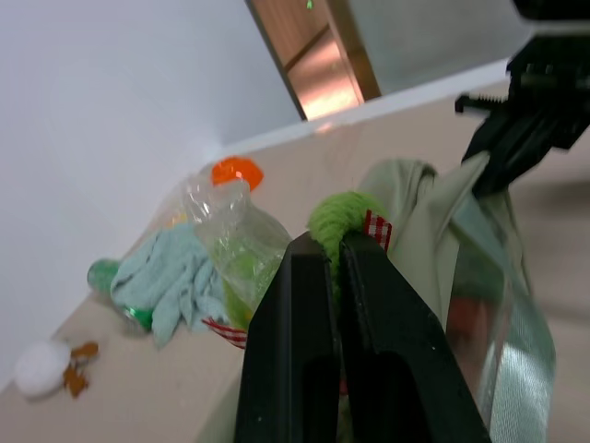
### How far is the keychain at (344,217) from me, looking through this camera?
The camera is 3.4 inches from the keychain at (344,217).

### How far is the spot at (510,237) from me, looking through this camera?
The camera is 8.3 inches from the spot at (510,237).

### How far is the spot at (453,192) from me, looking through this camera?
The camera is 6.6 inches from the spot at (453,192).

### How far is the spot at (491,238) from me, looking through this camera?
The camera is 7.3 inches from the spot at (491,238).

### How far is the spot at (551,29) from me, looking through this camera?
The camera is 7.9 inches from the spot at (551,29).

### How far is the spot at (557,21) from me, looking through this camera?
The camera is 7.4 inches from the spot at (557,21).

